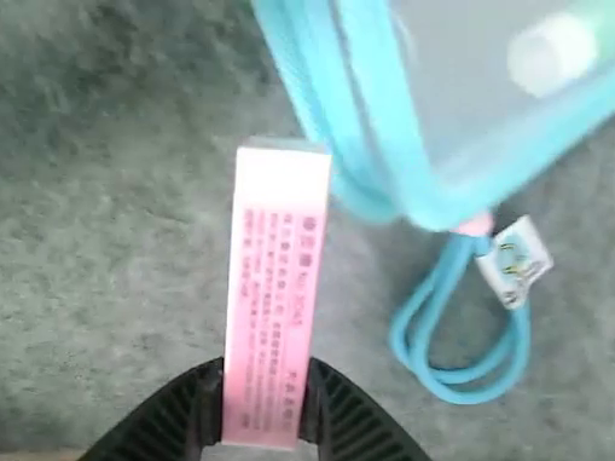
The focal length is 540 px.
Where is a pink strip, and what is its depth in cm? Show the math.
Location: (278, 266)
Edges: (263, 447), (285, 140)
Size in pixels = sqrt((285 - 263)^2 + (447 - 140)^2) = 308 px
Actual size: about 6.9 cm
Distance = focal length * actual size / size in pixels = 540 * 6.9 / 308 = 12.1 cm
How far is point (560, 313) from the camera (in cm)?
23.6
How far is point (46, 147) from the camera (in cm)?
20.1
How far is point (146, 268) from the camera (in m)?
0.217
